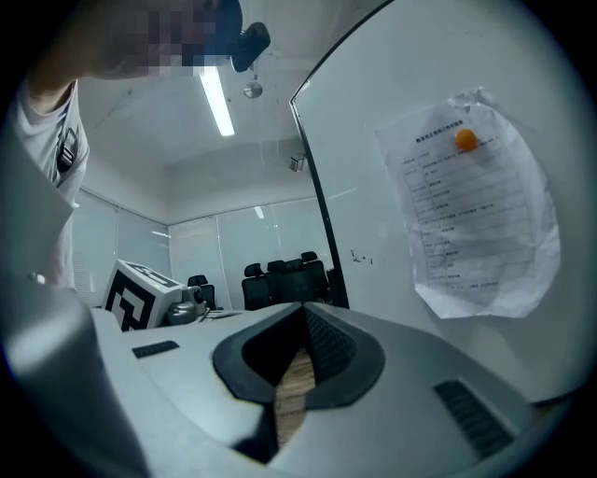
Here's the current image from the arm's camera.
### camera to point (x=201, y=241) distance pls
2.46 m.

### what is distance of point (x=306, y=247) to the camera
2.74 m.

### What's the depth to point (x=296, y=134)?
2.54 m.

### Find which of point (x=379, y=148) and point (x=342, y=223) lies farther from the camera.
Point (x=342, y=223).

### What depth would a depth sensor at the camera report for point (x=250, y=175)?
2.76 m.

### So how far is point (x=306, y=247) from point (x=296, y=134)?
2.34 m.

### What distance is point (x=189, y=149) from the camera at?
2.16 m.

